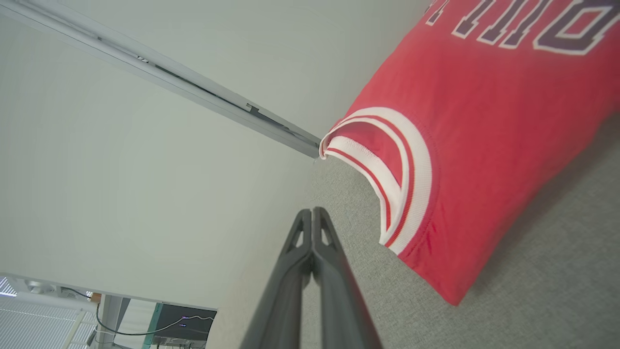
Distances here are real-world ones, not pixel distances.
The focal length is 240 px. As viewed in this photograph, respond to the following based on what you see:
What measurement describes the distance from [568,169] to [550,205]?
0.077ft

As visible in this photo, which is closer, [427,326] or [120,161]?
[427,326]

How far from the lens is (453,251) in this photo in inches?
5.53

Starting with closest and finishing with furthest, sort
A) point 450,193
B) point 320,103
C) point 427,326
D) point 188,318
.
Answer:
point 450,193
point 427,326
point 320,103
point 188,318

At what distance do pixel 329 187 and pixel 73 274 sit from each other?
4.026 feet

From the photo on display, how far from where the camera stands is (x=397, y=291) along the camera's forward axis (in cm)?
20.1

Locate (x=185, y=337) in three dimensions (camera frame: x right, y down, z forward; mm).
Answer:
(-847, 999, 1606)

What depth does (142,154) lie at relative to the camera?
0.717 m

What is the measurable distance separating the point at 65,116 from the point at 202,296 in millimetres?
892

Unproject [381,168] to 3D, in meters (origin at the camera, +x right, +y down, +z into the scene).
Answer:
(0.066, -0.021, 0.216)

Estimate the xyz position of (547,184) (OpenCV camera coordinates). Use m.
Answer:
(0.146, -0.004, 0.139)

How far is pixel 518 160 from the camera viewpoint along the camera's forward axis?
0.121 meters

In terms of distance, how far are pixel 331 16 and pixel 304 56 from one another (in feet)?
0.364

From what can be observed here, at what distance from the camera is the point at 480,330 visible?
5.71 inches

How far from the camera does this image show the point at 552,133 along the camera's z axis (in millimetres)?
112

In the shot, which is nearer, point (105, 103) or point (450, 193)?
point (450, 193)

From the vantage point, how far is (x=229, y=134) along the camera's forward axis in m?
0.715

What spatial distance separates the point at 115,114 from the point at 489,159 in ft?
2.759

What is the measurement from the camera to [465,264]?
134 mm

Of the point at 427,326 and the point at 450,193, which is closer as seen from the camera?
the point at 450,193

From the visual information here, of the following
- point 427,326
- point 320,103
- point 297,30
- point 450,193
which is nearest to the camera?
point 450,193

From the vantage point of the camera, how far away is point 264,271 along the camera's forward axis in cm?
46.6

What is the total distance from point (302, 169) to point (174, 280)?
77.8 cm
